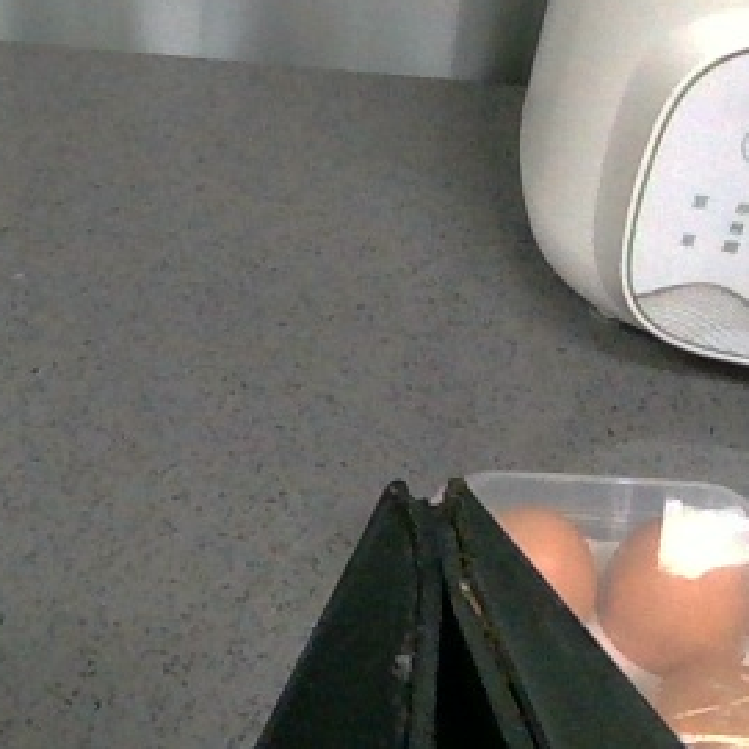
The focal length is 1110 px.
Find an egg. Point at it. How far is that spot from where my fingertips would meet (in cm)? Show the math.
Where the fingertips would meet: pixel (407, 523), depth ≈ 10.2 cm
Egg: pixel (537, 529), depth ≈ 30.4 cm
Forward = object depth - fingertip depth = 30.4 - 10.2 = 20.2 cm
Right of the fingertips ≈ 5.3 cm
Down from the fingertips ≈ 4.4 cm
Straight-line distance = √(forward² + right² + down²) = √(20.2² + 5.3² + 4.4²) = 21.3 cm
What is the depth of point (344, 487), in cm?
38.8
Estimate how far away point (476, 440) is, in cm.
41.1
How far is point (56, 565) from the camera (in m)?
0.35
